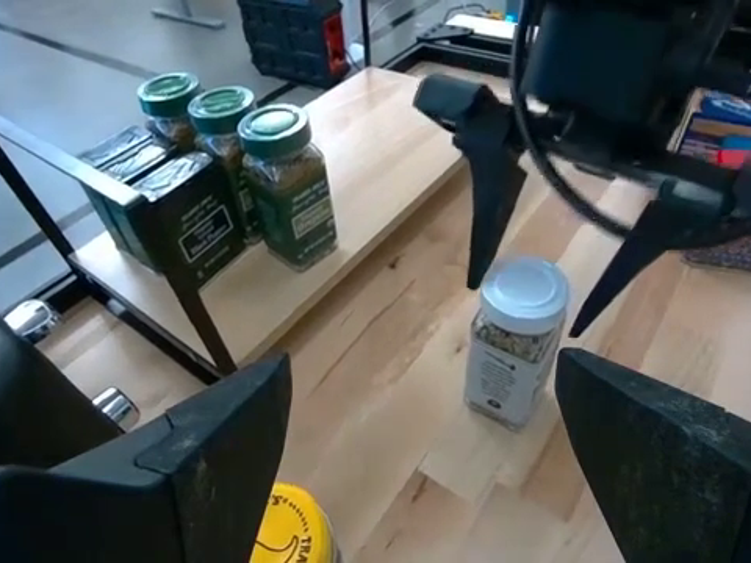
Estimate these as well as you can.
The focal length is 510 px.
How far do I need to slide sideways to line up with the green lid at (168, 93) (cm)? 15.4 cm left
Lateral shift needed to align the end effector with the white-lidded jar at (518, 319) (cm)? 6.2 cm right
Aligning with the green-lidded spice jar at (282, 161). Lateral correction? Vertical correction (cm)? 6.7 cm left, 2.0 cm up
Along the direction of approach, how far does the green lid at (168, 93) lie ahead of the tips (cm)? 28.1 cm
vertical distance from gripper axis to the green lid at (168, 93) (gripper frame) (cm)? 6.2 cm up
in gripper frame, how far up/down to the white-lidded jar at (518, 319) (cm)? 4.6 cm down
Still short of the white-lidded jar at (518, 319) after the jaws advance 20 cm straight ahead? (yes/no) no
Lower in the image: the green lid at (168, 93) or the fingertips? the fingertips
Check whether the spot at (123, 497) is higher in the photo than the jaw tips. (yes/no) no
